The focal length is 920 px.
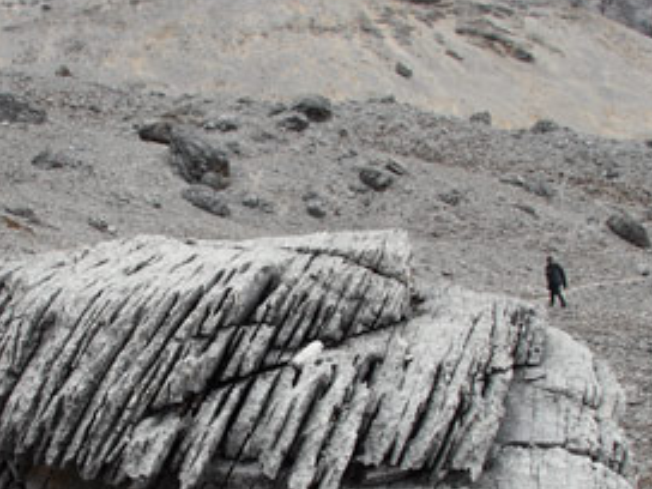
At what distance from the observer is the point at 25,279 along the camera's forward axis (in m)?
14.5

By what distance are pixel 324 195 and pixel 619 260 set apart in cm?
1684

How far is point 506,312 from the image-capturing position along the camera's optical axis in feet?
52.9

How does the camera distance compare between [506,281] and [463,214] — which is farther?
[463,214]

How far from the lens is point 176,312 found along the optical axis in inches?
510

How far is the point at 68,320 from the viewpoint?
1304 cm

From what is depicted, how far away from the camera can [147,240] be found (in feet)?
53.0

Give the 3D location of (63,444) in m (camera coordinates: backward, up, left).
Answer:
(-12.00, -2.72, 3.58)

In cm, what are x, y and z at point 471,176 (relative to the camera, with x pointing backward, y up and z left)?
(-6318, 425, -923)

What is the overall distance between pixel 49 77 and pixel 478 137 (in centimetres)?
3165

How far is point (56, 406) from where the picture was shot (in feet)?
39.7

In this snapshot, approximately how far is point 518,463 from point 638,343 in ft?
85.8

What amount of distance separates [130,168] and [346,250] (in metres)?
39.1

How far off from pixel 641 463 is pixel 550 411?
14.5 metres

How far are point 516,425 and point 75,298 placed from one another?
23.0 feet

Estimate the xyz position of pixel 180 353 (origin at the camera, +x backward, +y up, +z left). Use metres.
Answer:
(-12.56, -1.51, 2.02)

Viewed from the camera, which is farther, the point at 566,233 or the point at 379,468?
the point at 566,233

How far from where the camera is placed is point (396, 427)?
12.7m

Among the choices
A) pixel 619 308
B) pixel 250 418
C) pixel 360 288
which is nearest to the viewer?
pixel 250 418

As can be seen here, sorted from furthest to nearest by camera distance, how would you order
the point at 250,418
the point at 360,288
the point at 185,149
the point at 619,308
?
the point at 185,149 > the point at 619,308 > the point at 360,288 > the point at 250,418

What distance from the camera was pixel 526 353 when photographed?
52.0 ft

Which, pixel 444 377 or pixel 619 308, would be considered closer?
pixel 444 377

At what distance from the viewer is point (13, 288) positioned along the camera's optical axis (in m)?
14.2
